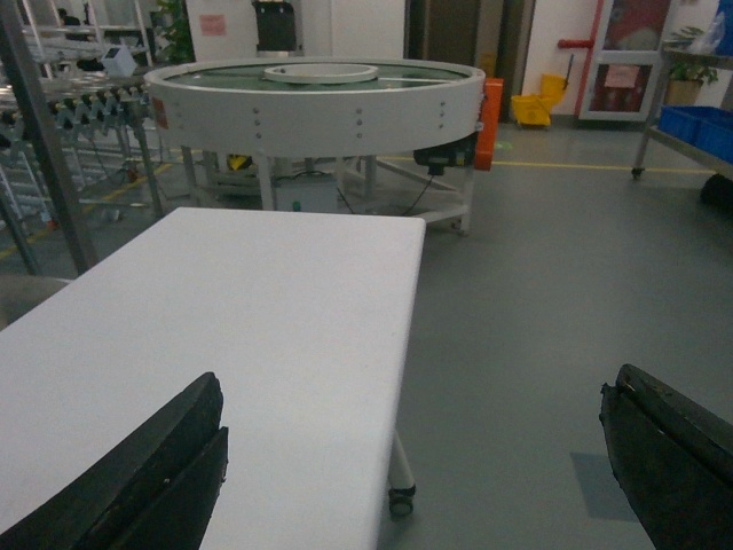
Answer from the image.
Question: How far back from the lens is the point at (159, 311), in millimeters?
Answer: 609mm

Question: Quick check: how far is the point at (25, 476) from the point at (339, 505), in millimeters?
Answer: 266mm

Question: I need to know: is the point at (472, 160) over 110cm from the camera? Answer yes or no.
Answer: yes

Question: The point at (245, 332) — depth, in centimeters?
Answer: 56.6cm

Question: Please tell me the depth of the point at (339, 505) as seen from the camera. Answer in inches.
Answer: 14.0in

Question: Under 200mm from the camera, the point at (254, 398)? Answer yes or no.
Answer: no

